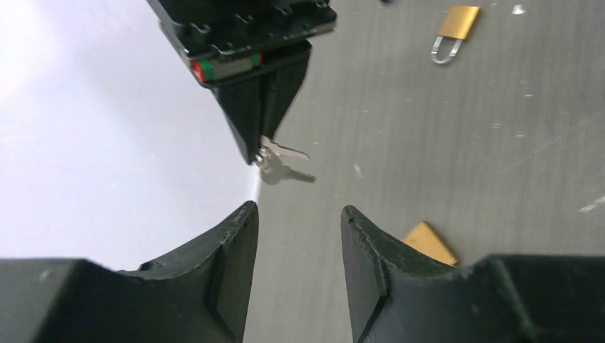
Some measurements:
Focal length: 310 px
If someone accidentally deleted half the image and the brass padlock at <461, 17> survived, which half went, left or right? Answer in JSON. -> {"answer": "left"}
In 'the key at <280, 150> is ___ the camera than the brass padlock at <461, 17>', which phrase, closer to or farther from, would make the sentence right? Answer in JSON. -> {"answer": "closer to"}
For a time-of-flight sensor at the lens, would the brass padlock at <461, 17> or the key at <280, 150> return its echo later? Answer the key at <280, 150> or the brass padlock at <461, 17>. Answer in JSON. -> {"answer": "the brass padlock"}
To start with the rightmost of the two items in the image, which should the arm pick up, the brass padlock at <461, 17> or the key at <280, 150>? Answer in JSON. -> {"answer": "the brass padlock"}
